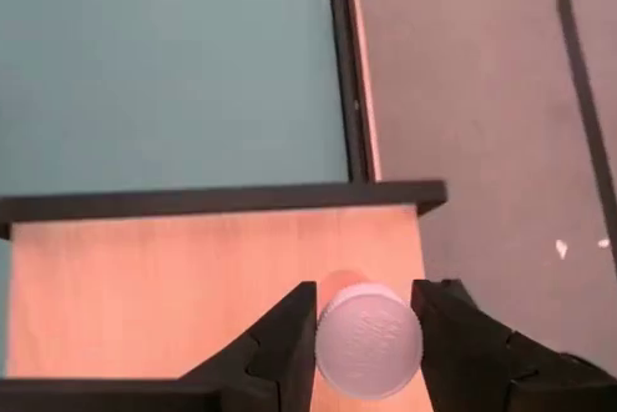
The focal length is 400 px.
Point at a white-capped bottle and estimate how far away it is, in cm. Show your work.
Position in the image: (368, 340)
Edge pixels: (368, 284), (368, 398)
Size in the image = 398 - 284 = 114 px
Physical size ≈ 2.7 cm
Distance from the camera = focal length * physical size / size in the image = 400 * 2.7 / 114 = 9.5 cm
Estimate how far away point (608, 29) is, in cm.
161.6
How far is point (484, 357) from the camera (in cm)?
6.6
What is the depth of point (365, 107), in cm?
37.6
